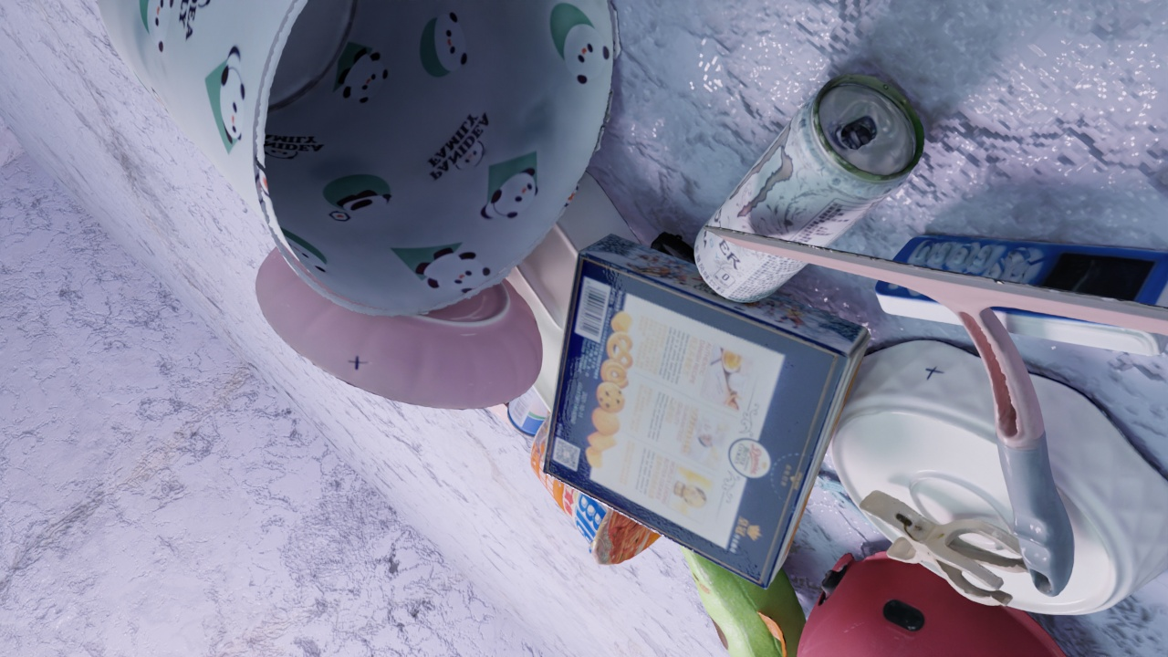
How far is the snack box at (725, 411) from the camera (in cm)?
54.9
